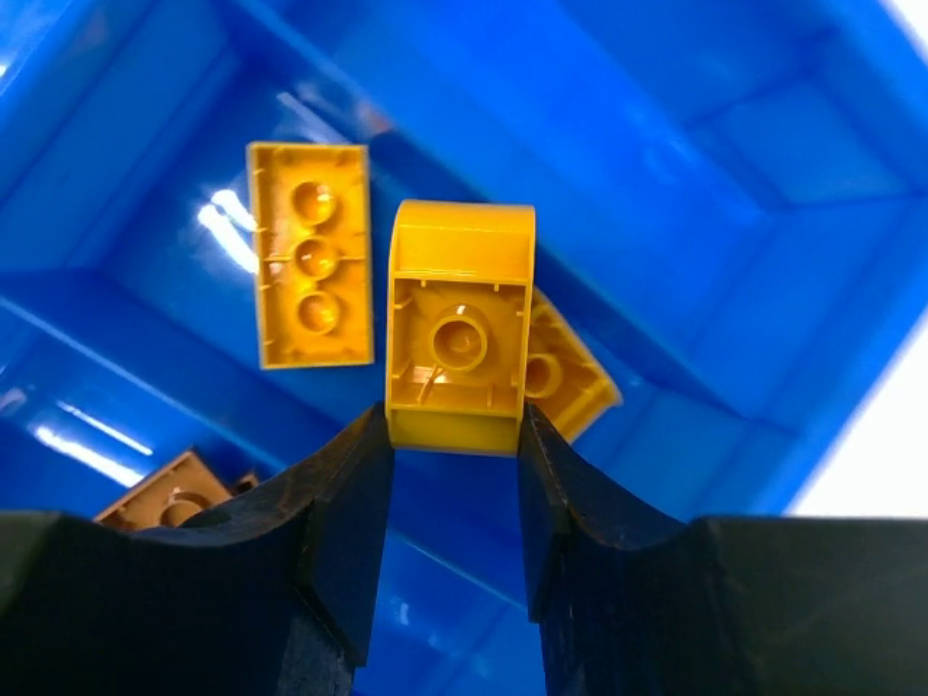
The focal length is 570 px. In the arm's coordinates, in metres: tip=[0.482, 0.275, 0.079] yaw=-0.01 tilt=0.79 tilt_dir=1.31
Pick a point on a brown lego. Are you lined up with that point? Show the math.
Brown lego: at (184, 486)
Spot straight below the gripper: (454, 416)
Gap right in the picture ≈ -0.074 m
Gap up in the picture ≈ -0.025 m
Picture right, in the arm's axes = (cos(yaw), sin(yaw)) = (cos(-0.01), sin(-0.01)) = (1.000, -0.010)
Picture up, in the arm's axes = (-sin(yaw), cos(yaw)) = (0.010, 1.000)
Move = gap right × picture right + gap up × picture up = -0.074 × (1.000, -0.010) + (-0.025) × (0.010, 1.000) = (-0.074, -0.024) m
Target = tip + move = (0.482, 0.275) + (-0.074, -0.024) = (0.408, 0.251) m
Length of the move = √((-0.074)² + (-0.024)²) = 0.078 m
Lined up (within 0.02 m)? 0.078 ≥ 0.02, so no
